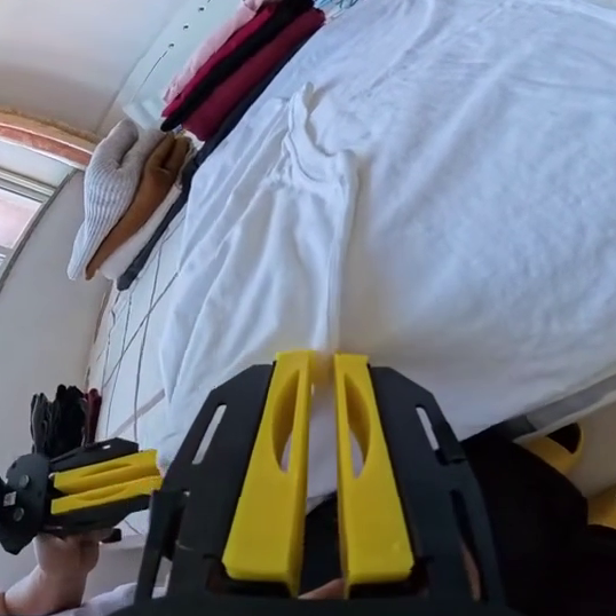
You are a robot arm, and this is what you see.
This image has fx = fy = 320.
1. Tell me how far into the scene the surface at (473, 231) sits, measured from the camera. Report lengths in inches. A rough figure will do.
about 6 inches
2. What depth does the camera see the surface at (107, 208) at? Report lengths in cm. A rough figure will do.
about 64 centimetres
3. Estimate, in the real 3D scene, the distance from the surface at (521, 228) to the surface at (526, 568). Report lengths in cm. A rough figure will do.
about 18 centimetres
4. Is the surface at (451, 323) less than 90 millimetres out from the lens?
no
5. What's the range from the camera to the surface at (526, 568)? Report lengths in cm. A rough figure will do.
about 10 centimetres
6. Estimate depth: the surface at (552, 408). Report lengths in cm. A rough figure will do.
about 16 centimetres
